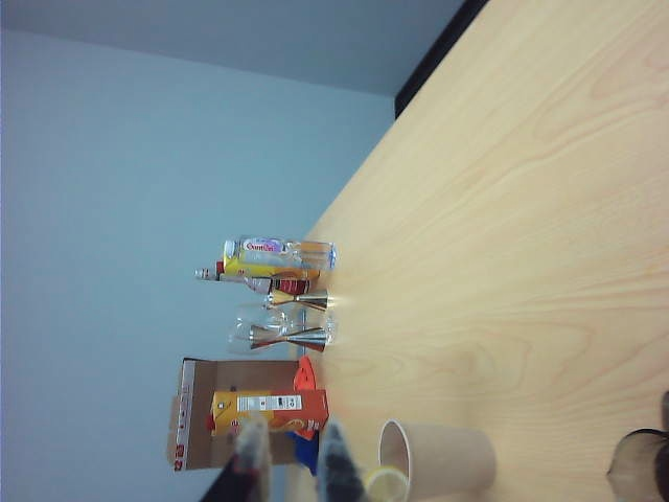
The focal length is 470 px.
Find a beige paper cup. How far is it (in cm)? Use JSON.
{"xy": [444, 459], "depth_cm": 43.2}
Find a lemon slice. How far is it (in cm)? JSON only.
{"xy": [387, 483], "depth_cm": 45.6}
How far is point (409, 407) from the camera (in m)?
0.64
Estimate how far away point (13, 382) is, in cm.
163.1
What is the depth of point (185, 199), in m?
2.05
